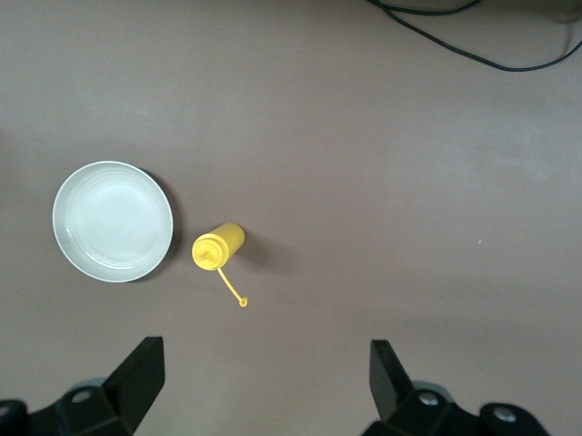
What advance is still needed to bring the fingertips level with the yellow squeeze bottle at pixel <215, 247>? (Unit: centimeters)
28
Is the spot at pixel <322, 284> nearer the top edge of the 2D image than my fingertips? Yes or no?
Yes.
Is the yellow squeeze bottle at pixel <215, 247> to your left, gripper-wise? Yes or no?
Yes.
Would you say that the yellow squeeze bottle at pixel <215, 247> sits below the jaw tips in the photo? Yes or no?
No.
